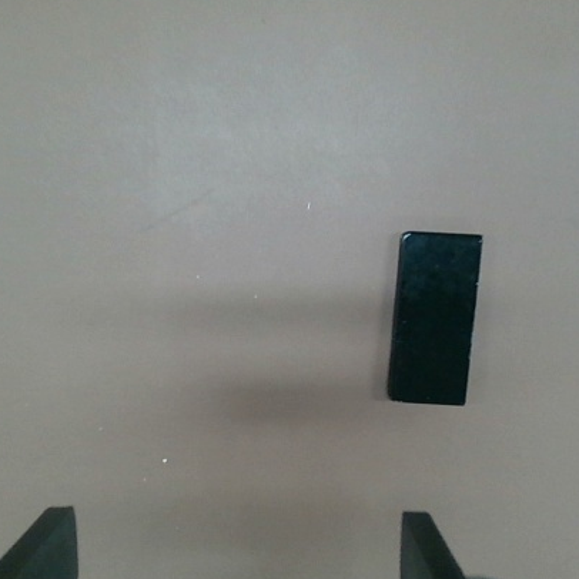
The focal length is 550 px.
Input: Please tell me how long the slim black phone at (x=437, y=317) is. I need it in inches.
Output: ~6.2 inches
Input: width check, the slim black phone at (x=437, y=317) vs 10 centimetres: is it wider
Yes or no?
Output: no
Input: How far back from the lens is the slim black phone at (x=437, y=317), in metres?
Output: ~0.501 metres
